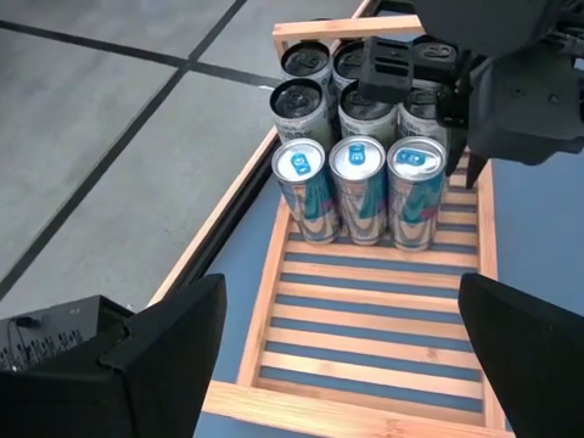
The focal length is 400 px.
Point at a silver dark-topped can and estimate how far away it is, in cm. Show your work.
Position in the image: (298, 102)
Edges: (276, 121), (326, 111)
Size in pixels = √((326 − 276)² + (121 − 111)²) = 51 px
Real size ≈ 5.0 cm
Depth = focal length × real size ÷ size in pixels = 400 × 5.0 ÷ 51 = 39.2 cm
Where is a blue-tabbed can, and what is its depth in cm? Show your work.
Position in the image: (417, 152)
Edges: (388, 193), (442, 193)
Size in pixels = 442 − 388 = 54 px
Real size ≈ 4.9 cm
Depth = focal length × real size ÷ size in pixels = 400 × 4.9 ÷ 54 = 36.3 cm
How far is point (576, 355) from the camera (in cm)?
6.6
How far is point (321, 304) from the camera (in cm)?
44.3
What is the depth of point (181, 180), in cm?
174.1
